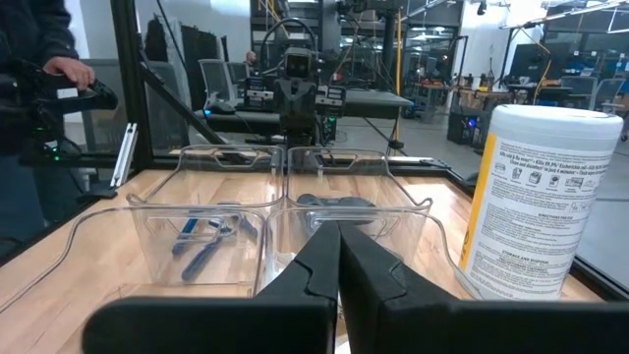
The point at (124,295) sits 34.6 centimetres from the camera.
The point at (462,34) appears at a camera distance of 485.0 centimetres.
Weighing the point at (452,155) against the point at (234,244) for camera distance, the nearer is the point at (234,244).
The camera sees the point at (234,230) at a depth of 33.9 centimetres.
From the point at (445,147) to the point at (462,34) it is 177.7 centimetres.
